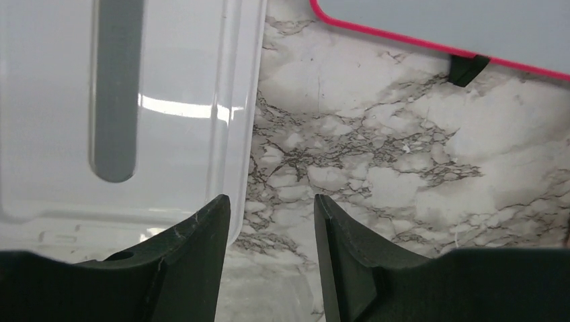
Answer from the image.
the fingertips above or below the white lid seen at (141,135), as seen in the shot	below
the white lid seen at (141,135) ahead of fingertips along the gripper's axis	88 millimeters
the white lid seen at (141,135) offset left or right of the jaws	110 millimeters to the left
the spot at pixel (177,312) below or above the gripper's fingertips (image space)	below
